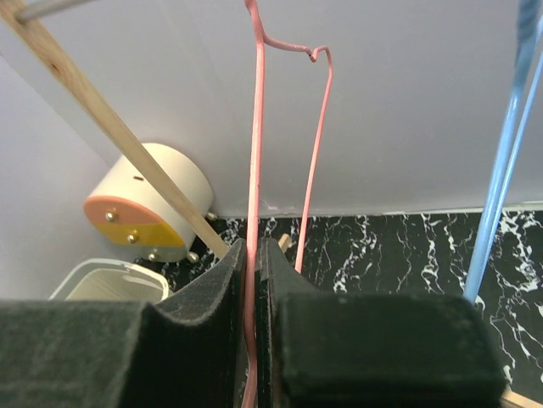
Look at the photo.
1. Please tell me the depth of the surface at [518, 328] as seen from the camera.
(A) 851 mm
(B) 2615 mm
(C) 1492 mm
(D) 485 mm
D
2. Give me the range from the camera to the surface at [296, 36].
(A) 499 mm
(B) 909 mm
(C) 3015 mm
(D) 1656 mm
A
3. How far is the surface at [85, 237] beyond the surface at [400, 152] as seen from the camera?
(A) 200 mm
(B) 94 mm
A
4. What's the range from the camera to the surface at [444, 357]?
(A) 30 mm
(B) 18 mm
A
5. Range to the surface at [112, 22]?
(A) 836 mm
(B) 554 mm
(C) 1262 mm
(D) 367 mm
B
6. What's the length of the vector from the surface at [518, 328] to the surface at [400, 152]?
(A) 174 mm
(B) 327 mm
B
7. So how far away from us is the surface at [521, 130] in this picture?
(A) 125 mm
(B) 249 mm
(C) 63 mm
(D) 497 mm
D
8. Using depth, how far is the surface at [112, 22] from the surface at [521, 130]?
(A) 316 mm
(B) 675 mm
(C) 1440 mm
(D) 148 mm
B
